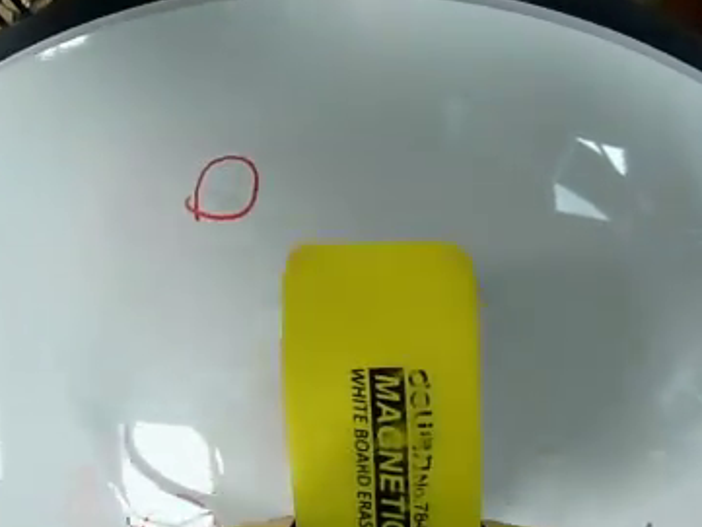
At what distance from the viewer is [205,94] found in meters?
0.195

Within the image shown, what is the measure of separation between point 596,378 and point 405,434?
118mm

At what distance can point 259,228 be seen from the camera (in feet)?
0.569

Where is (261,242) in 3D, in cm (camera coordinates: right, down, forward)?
(-3.8, -1.0, 17.2)

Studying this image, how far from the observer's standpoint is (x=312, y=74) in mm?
194

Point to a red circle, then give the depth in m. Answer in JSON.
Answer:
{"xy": [226, 189], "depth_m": 0.179}

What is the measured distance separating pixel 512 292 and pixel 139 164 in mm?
188

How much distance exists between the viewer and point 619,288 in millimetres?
162

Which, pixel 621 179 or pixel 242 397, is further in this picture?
pixel 621 179

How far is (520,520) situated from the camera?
13.8cm

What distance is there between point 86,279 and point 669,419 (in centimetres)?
29.6

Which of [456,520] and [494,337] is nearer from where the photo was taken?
[456,520]

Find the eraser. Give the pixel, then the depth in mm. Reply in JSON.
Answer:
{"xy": [384, 419], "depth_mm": 86}

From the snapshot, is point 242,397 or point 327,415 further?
point 242,397

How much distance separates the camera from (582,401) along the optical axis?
0.493 feet

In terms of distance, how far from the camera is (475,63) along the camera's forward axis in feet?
0.637

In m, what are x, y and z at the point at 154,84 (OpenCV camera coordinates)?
(-0.111, -0.107, 0.200)

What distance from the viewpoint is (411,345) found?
92 mm

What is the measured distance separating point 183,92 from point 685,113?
0.300 meters
